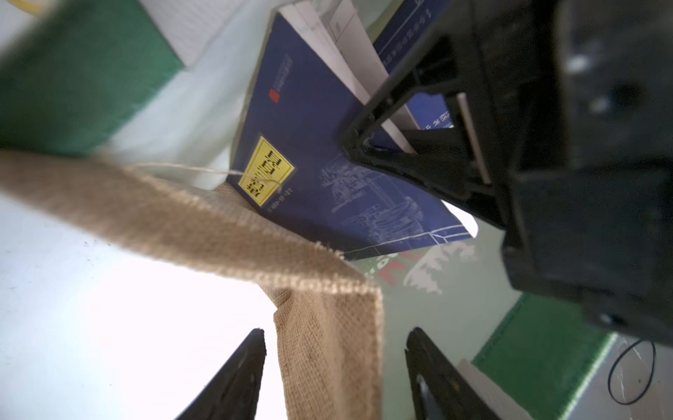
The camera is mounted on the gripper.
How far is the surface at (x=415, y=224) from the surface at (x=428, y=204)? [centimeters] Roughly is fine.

Between the surface at (x=415, y=224) and the surface at (x=428, y=204), the distance is 2 cm.

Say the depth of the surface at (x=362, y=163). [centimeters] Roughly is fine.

The surface at (x=362, y=163) lies at roughly 12 cm from the camera.

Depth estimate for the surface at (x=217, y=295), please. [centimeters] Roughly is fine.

The surface at (x=217, y=295) appears at a camera distance of 26 cm.

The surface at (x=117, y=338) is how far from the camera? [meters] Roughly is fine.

Seen from the camera, the surface at (x=117, y=338) lies at a depth of 0.24 m.

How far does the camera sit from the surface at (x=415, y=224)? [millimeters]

The surface at (x=415, y=224) appears at a camera distance of 142 mm.

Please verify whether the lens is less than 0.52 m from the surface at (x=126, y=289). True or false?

true

